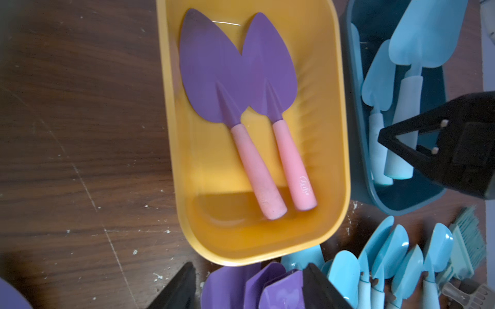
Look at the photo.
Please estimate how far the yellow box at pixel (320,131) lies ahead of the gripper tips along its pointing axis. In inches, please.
Close to 5.2 inches.

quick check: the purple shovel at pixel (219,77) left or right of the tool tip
The purple shovel at pixel (219,77)? left.

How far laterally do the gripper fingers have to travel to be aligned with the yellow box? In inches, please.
3.3 inches to the right, roughly.

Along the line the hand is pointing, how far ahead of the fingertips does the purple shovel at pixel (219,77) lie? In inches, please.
Close to 5.8 inches.

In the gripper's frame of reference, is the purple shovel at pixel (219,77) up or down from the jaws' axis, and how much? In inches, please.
You'd move 3.1 inches up.

